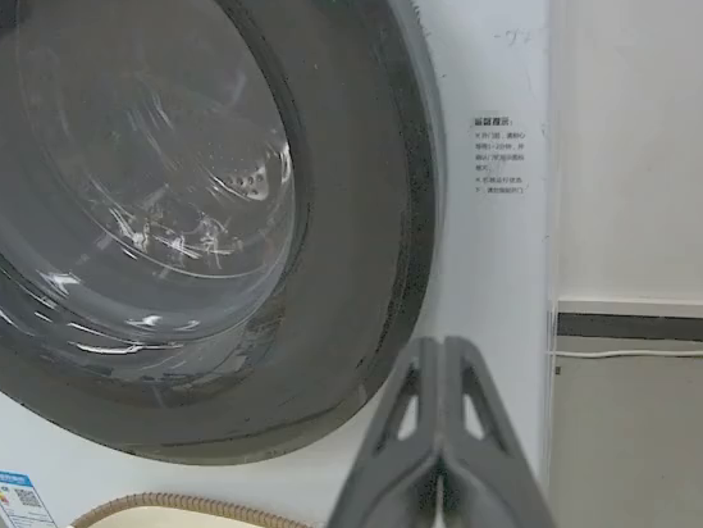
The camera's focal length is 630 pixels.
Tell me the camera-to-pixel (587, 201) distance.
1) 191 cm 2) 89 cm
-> 2) 89 cm
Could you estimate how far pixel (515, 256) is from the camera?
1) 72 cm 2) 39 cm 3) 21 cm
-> 2) 39 cm
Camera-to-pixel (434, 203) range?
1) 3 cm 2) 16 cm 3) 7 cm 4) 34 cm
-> 4) 34 cm
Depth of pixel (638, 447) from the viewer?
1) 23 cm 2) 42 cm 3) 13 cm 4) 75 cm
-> 4) 75 cm
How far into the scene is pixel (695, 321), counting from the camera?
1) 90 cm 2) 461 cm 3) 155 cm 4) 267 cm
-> 1) 90 cm
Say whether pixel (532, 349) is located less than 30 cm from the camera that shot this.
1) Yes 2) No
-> 2) No
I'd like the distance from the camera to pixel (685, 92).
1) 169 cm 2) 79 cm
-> 2) 79 cm
